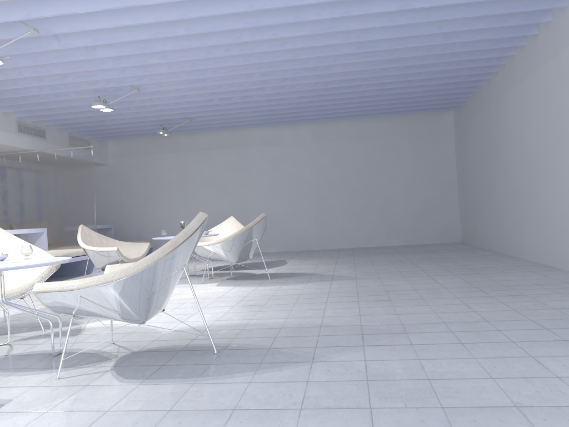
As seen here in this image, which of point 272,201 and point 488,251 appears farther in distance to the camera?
point 272,201

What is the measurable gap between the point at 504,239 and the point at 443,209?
2.73 metres

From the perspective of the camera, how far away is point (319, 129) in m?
9.77

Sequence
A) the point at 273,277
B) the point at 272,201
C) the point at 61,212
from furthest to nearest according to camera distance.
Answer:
the point at 272,201
the point at 61,212
the point at 273,277

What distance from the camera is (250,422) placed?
1.70 m

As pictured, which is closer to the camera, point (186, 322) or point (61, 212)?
point (186, 322)

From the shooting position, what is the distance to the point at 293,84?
6.92m

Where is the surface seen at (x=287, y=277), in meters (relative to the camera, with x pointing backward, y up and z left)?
(-5.69, -0.73, -0.04)

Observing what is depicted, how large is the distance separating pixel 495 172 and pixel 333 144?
11.5 feet

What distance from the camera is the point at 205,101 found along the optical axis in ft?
24.4

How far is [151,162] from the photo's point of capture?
10.2m

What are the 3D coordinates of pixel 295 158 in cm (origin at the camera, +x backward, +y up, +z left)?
(-983, 110, -23)

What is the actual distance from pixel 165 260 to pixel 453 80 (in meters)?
5.86

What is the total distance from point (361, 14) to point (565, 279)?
2948 mm

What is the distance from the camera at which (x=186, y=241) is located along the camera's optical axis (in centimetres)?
247

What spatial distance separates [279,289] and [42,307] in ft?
7.22

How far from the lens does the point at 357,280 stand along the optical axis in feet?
16.6

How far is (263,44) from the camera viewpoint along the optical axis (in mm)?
5201

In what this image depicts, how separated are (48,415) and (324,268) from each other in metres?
4.64

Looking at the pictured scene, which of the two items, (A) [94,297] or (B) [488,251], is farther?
(B) [488,251]

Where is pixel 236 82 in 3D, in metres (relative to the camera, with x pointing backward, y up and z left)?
(-6.33, 1.68, 0.62)

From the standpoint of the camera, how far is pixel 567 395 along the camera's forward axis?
1.78 meters

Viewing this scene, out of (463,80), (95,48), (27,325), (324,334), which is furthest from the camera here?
(463,80)
